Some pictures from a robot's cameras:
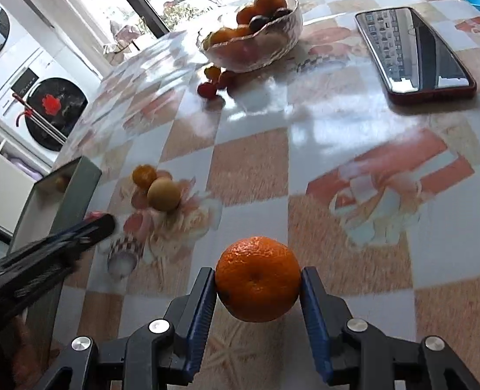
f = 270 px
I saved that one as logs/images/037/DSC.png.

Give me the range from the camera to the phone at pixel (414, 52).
Around 16.5 cm.
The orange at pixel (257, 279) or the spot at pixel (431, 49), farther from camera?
The spot at pixel (431, 49) is farther.
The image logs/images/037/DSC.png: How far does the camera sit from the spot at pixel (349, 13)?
I'd estimate 25.6 cm.
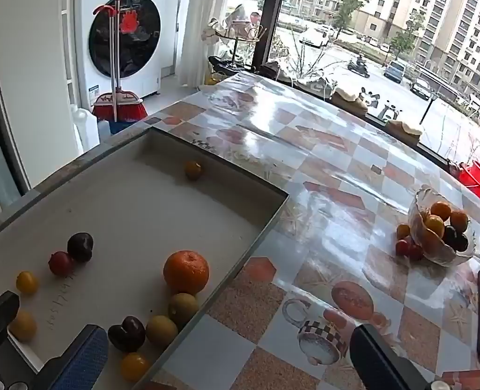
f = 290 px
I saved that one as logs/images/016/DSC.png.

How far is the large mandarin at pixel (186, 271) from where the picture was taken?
The camera is 22.2 cm from the large mandarin at pixel (186, 271).
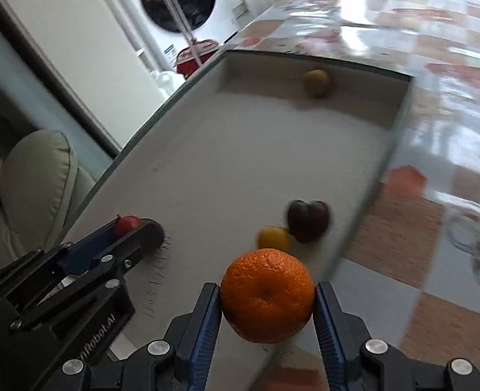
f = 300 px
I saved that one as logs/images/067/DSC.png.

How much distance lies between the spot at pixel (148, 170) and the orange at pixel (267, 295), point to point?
The distance is about 21.3 cm.
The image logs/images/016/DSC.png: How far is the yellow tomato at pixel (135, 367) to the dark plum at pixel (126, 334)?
That's roughly 2.6 cm.
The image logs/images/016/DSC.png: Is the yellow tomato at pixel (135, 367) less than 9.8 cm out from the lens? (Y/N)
N.
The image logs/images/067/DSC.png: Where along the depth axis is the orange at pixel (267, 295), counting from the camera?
Maybe 10.1 cm.
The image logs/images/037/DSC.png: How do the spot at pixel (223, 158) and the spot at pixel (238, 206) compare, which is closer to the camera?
The spot at pixel (238, 206) sits closer.
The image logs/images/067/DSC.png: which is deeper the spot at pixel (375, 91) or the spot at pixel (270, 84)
It's the spot at pixel (270, 84).
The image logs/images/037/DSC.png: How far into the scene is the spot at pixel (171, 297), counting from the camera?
Close to 16.5 cm.
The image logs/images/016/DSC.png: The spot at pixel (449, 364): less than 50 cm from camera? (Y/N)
Y.
